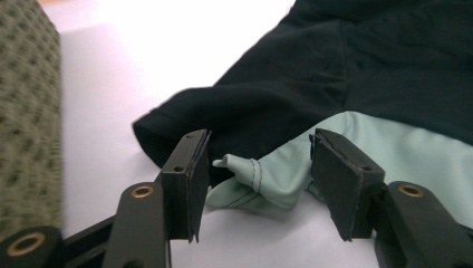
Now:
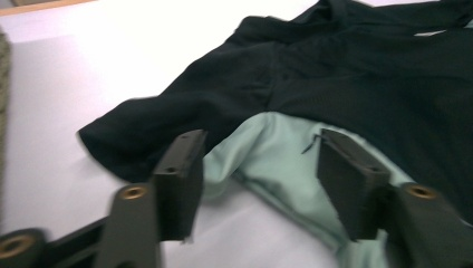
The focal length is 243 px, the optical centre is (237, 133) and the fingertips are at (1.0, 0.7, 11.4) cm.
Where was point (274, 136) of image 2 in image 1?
[359, 142]
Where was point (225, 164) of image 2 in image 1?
[298, 172]
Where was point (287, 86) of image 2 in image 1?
[366, 78]
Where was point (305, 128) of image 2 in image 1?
[398, 134]
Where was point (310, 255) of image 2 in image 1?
out of view
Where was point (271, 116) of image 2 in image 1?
[351, 117]
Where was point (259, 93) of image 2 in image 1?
[333, 87]
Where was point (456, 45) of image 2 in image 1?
out of view
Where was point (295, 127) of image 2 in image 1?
[384, 132]
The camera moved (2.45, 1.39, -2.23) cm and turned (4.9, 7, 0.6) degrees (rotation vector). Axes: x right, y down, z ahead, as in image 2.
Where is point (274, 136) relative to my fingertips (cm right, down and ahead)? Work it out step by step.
Same point in image 1: (359, 142)
Lens distortion: small
With the camera's turn undone = (359, 142) rotated by (-4.9, -7, -0.6) degrees = (325, 161)
Disparity in x = 325 - 274 = 51 px
Pixels from centre = 325 - 237 = 88 px
Depth = (focal length * move right - pixels from centre * move ahead) / disparity = (243 * 2.45 - 88 * (-2.23)) / 51 = (595.35 - (-196.24)) / 51 = 791.59 / 51 = 15.5 cm
Right of the camera = (x - centre x) * depth / focal length = (274 - 237) * 15.5 / 243 = 2.4 cm
Down from the camera = (y - centre y) * depth / focal length = (136 - 133) * 15.5 / 243 = 0.2 cm
From the fingertips = (right, down, depth) - fingertips = (2.4, 0.2, 15.5) - (1.0, 0.7, 11.4) = (1.4, -0.5, 4.1) cm
Between the fingers? no
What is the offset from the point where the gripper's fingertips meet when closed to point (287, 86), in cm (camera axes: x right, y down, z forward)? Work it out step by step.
Same point in image 1: (366, 78)
Lens distortion: small
With the camera's turn undone = (366, 78) rotated by (-4.9, -7, -0.6) degrees = (328, 101)
Disparity in x = 328 - 287 = 41 px
Pixels from centre = 328 - 237 = 91 px
Depth = (focal length * move right - pixels from centre * move ahead) / disparity = (243 * 2.45 - 91 * (-2.23)) / 41 = (595.35 - (-202.93)) / 41 = 798.28 / 41 = 19.5 cm
Right of the camera = (x - centre x) * depth / focal length = (287 - 237) * 19.5 / 243 = 4.0 cm
Down from the camera = (y - centre y) * depth / focal length = (86 - 133) * 19.5 / 243 = -3.8 cm
From the fingertips = (right, down, depth) - fingertips = (4.0, -3.8, 19.5) - (1.0, 0.7, 11.4) = (3.0, -4.5, 8.1) cm
Between the fingers? no
